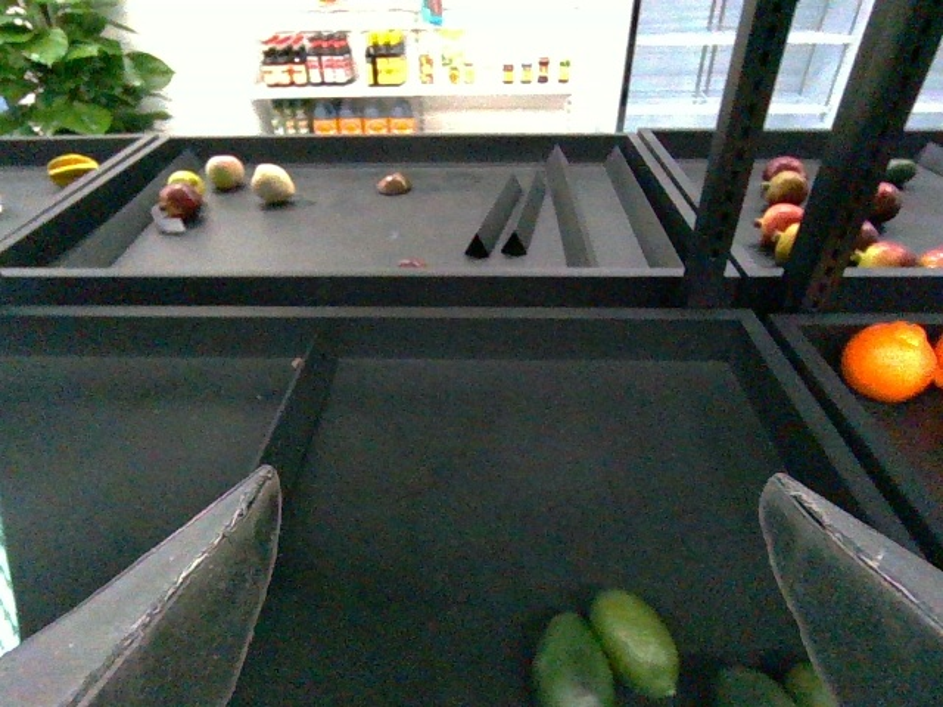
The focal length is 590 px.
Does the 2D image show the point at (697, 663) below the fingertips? Yes.
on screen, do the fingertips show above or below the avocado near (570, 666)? Above.
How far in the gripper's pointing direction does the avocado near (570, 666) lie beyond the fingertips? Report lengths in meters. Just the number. 0.192
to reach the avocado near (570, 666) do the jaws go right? Yes.
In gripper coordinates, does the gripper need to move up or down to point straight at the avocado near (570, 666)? down
